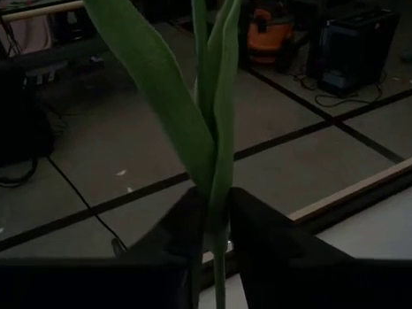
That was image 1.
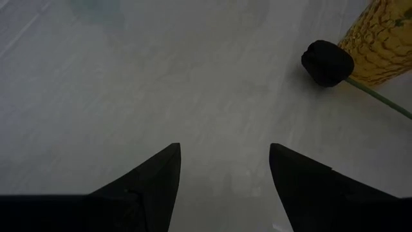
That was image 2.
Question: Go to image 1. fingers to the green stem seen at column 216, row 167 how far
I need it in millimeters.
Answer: 17 mm

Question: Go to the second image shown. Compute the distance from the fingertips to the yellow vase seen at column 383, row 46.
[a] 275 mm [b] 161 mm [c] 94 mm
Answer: b

